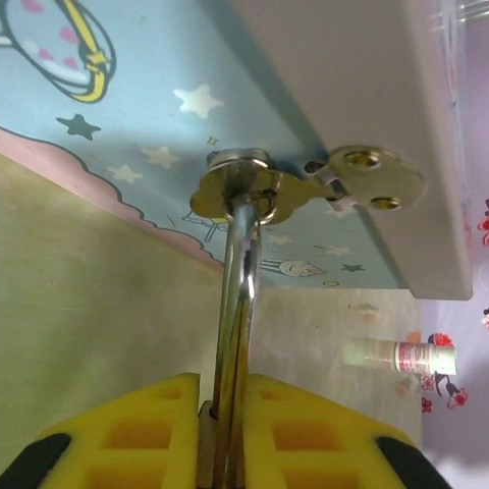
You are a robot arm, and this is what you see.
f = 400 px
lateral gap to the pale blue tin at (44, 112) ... 2.7 centimeters to the left
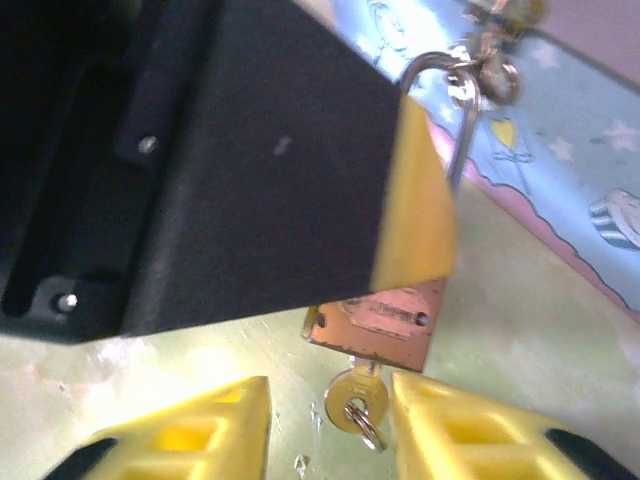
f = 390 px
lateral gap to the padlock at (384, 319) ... 1.2 centimeters to the right
